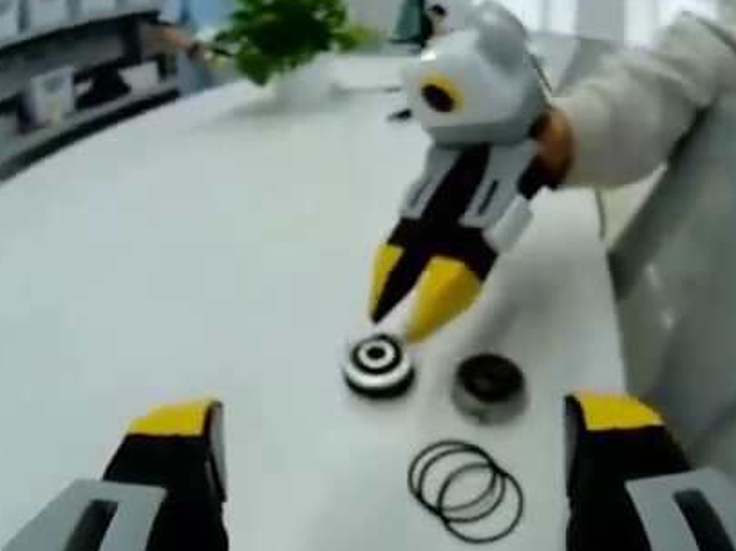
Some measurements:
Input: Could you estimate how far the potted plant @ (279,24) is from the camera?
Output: 26.3 in
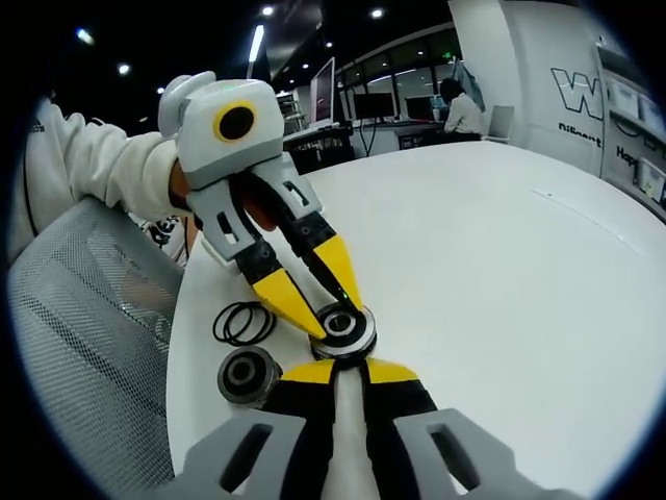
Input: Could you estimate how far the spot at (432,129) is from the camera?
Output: 61.6 in
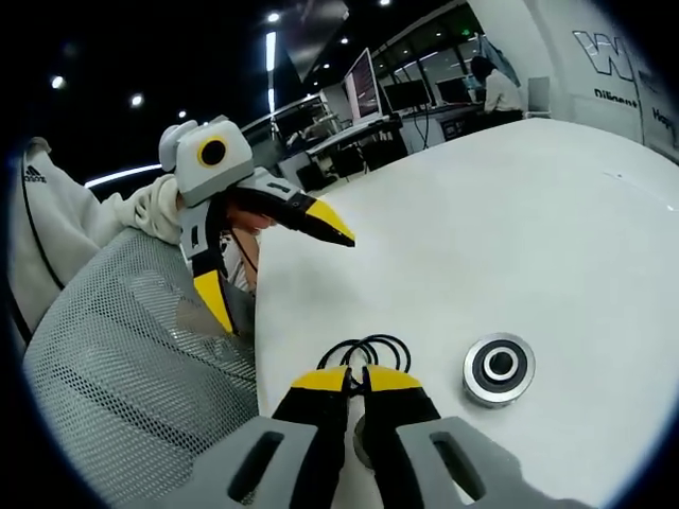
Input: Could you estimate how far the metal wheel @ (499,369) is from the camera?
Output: 3.4 in
